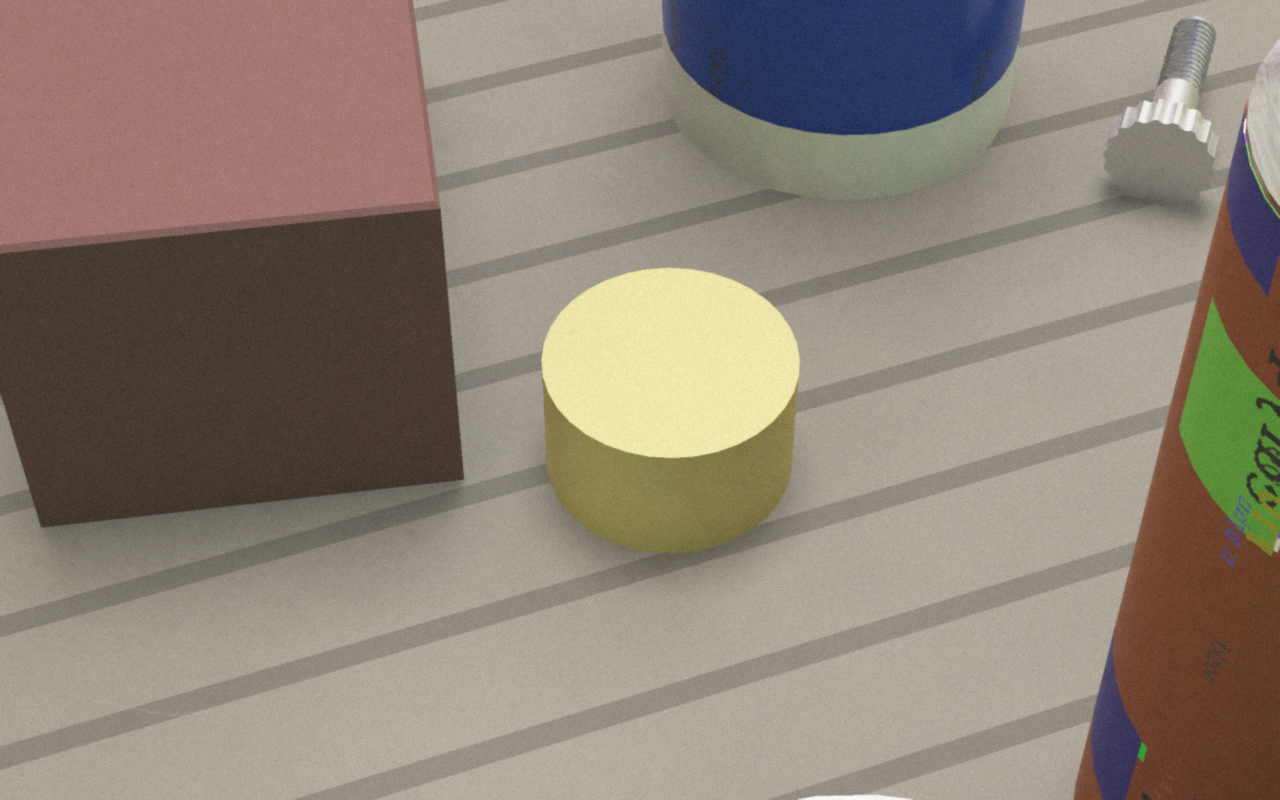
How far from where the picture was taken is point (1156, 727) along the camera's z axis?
0.282 metres

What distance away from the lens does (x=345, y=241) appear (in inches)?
12.89

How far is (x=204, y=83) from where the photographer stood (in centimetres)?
34.2

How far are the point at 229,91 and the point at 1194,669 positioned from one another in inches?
6.31

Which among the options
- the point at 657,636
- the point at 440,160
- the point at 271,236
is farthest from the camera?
the point at 440,160

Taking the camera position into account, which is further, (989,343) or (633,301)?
(989,343)

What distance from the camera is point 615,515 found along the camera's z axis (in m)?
0.357

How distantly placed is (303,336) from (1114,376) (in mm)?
133

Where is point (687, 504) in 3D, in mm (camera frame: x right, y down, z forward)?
(7, 16, 352)

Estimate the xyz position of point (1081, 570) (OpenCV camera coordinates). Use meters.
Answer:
(0.067, 0.026, 0.358)

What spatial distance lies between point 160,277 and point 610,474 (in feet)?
0.235

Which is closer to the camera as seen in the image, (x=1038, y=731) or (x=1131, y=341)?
(x=1038, y=731)

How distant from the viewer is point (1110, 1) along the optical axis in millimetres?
449

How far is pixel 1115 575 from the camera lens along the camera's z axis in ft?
1.173

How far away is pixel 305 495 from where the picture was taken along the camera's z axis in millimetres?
366

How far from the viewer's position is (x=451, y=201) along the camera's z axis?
412mm
